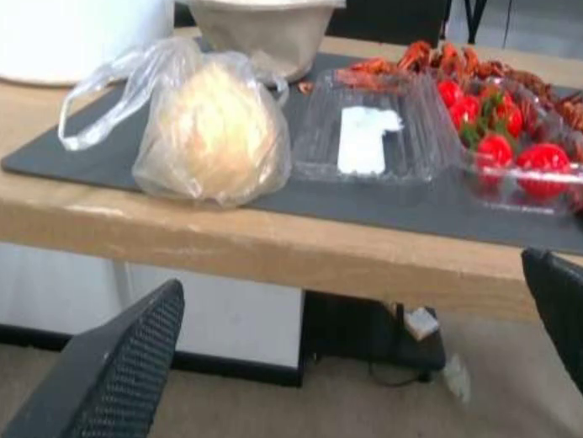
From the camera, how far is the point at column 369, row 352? 116.7 cm
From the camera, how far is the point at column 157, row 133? 23.4 cm
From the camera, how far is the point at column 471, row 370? 121.1 cm
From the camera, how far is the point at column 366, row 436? 102.7 cm
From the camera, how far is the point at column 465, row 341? 130.2 cm
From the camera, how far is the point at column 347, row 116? 36.0 cm
